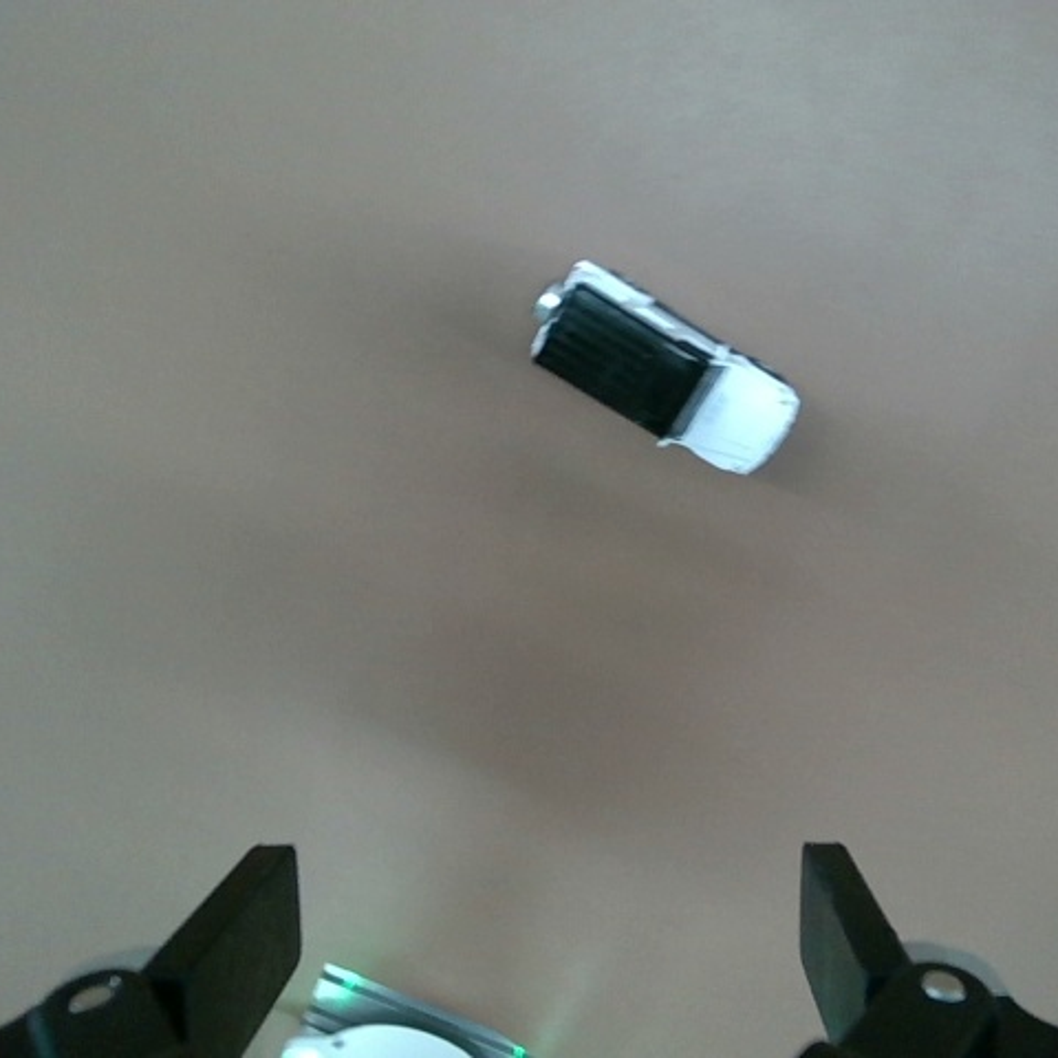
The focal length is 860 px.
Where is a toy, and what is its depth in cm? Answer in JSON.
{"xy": [664, 397], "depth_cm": 38.8}
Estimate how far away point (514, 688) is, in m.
0.50
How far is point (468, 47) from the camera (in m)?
0.38
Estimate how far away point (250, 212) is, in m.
0.41
